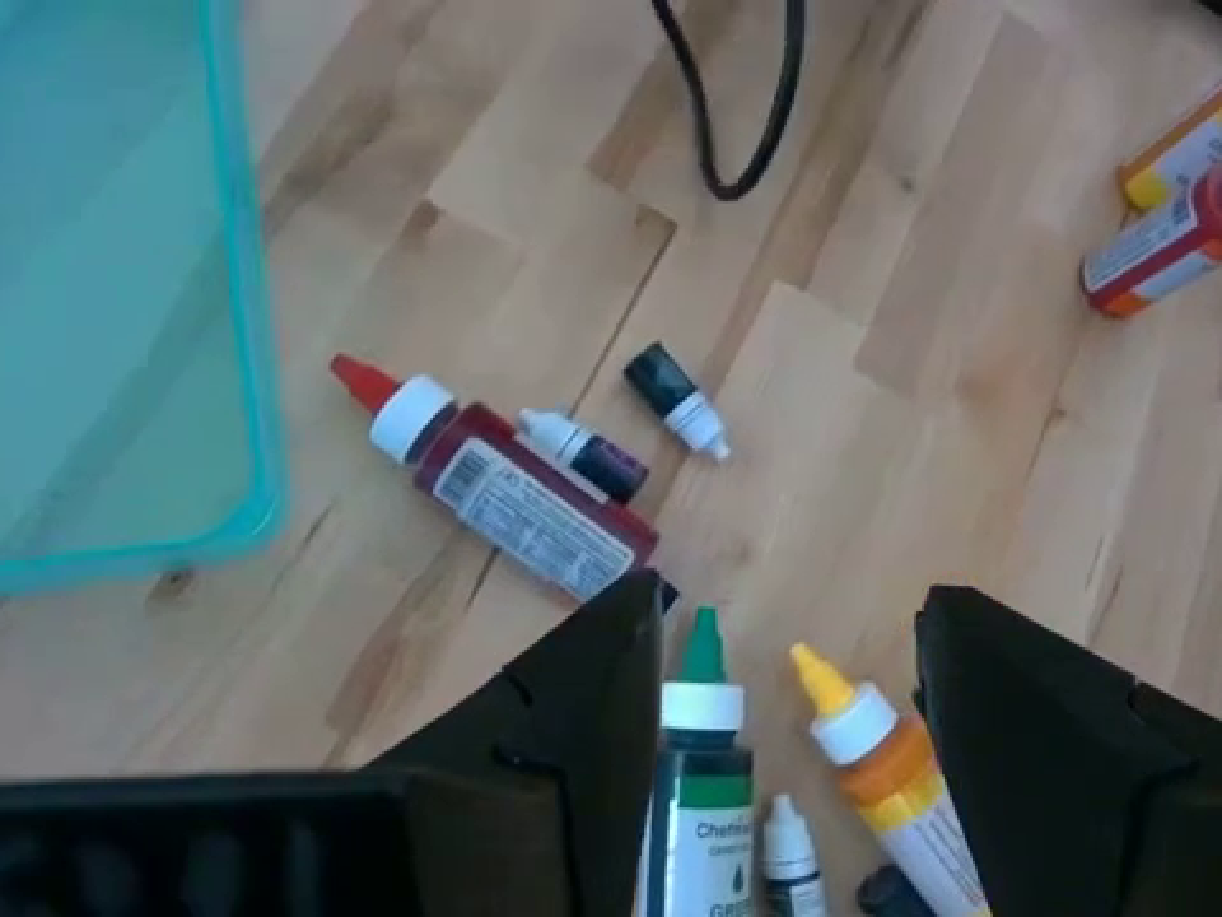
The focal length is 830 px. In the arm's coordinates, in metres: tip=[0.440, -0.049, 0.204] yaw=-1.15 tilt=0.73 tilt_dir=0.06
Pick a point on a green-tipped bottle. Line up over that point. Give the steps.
Green-tipped bottle: pixel (698, 831)
Where the gripper would land: (590, 694)
Gap right in the picture ~ 0.029 m
Gap up in the picture ~ -0.041 m
Picture right, in the arm's axes = (cos(yaw), sin(yaw)) = (cos(-1.15), sin(-1.15)) = (0.408, -0.913)
Picture up, in the arm's axes = (-sin(yaw), cos(yaw)) = (0.913, 0.408)
Move = gap right * picture right + gap up * picture up = 0.029 * (0.408, -0.913) + (-0.041) * (0.913, 0.408) = (-0.026, -0.043) m
New position = tip + move = (0.440, -0.049) + (-0.026, -0.043) = (0.414, -0.092) m
Length of the move = sqrt((-0.026)**2 + (-0.043)**2) = 0.050 m
Lined up before the move (within 0.02 m)? 0.050 >= 0.02, so no
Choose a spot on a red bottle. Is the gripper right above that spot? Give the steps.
Red bottle: pixel (579, 538)
Where the gripper would land: (590, 694)
Gap right in the picture ~ -0.012 m
Gap up in the picture ~ 0.045 m
Picture right, in the arm's axes = (cos(yaw), sin(yaw)) = (cos(-1.15), sin(-1.15)) = (0.408, -0.913)
Picture up, in the arm's axes = (-sin(yaw), cos(yaw)) = (0.913, 0.408)
Move = gap right * picture right + gap up * picture up = -0.012 * (0.408, -0.913) + 0.045 * (0.913, 0.408) = (0.036, 0.029) m
New position = tip + move = (0.440, -0.049) + (0.036, 0.029) = (0.476, -0.020) m
Length of the move = sqrt(0.036**2 + 0.029**2) = 0.046 m
Lined up (within 0.02 m)? 0.046 >= 0.02, so no
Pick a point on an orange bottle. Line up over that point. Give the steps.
Orange bottle: pixel (874, 739)
Where the gripper would land: (590, 694)
Gap right in the picture ~ 0.090 m
Gap up in the picture ~ -0.015 m
Picture right, in the arm's axes = (cos(yaw), sin(yaw)) = (cos(-1.15), sin(-1.15)) = (0.408, -0.913)
Picture up, in the arm's axes = (-sin(yaw), cos(yaw)) = (0.913, 0.408)
Move = gap right * picture right + gap up * picture up = 0.090 * (0.408, -0.913) + (-0.015) * (0.913, 0.408) = (0.023, -0.088) m
New position = tip + move = (0.440, -0.049) + (0.023, -0.088) = (0.463, -0.137) m
Length of the move = sqrt(0.023**2 + (-0.088)**2) = 0.091 m
Lined up before the move (within 0.02 m)? 0.091 >= 0.02, so no
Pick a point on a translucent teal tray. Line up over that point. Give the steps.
Translucent teal tray: pixel (92, 449)
Where the gripper would land: (590, 694)
Gap right in the picture ~ -0.162 m
Gap up in the picture ~ 0.072 m
Picture right, in the arm's axes = (cos(yaw), sin(yaw)) = (cos(-1.15), sin(-1.15)) = (0.408, -0.913)
Picture up, in the arm's axes = (-sin(yaw), cos(yaw)) = (0.913, 0.408)
Move = gap right * picture right + gap up * picture up = -0.162 * (0.408, -0.913) + 0.072 * (0.913, 0.408) = (0.000, 0.177) m
New position = tip + move = (0.440, -0.049) + (0.000, 0.177) = (0.440, 0.128) m
Length of the move = sqrt(0.000**2 + 0.177**2) = 0.177 m
Lined up before the move (within 0.02 m)? 0.177 >= 0.02, so no
